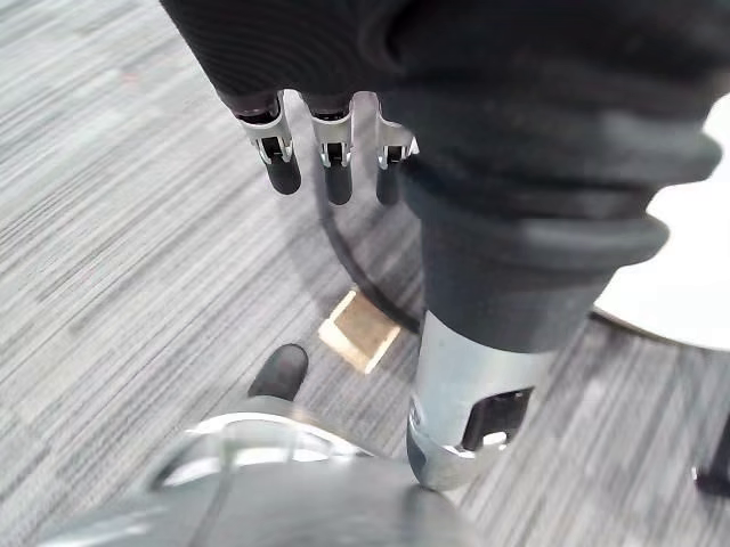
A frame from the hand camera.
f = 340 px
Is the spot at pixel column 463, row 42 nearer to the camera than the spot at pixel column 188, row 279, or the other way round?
The spot at pixel column 463, row 42.
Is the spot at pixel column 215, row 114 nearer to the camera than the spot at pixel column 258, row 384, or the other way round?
The spot at pixel column 258, row 384.
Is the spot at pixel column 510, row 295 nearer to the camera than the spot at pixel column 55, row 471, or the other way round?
The spot at pixel column 510, row 295.
